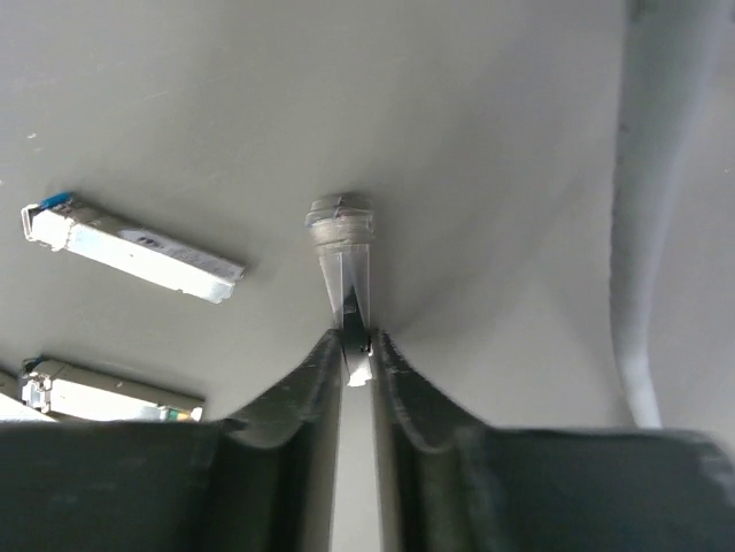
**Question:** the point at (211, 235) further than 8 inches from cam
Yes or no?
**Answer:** No

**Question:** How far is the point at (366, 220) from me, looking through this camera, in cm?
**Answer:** 13.0 centimetres

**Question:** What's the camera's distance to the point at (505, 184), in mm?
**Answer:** 130 millimetres

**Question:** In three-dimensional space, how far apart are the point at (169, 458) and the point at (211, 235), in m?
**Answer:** 0.111 metres

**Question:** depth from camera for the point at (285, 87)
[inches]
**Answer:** 4.7 inches

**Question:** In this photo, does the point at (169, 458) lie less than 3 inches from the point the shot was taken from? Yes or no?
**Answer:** Yes

